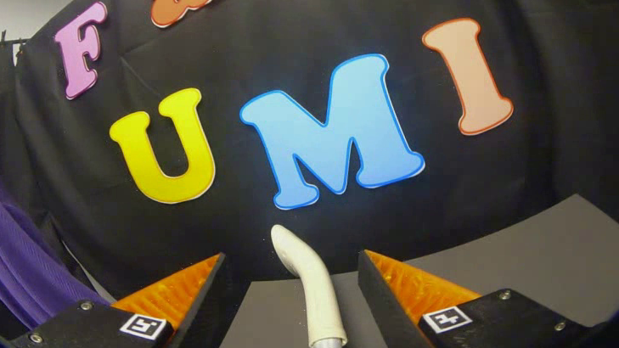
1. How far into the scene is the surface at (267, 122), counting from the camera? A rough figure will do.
Somewhere near 0.61 metres.
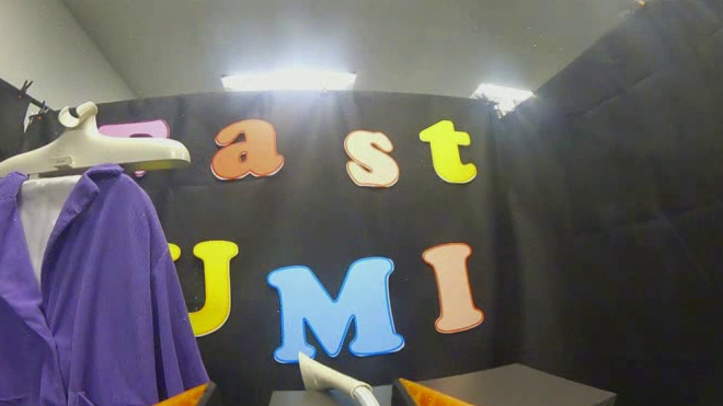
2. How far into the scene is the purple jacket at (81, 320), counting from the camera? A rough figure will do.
Somewhere near 0.30 metres.
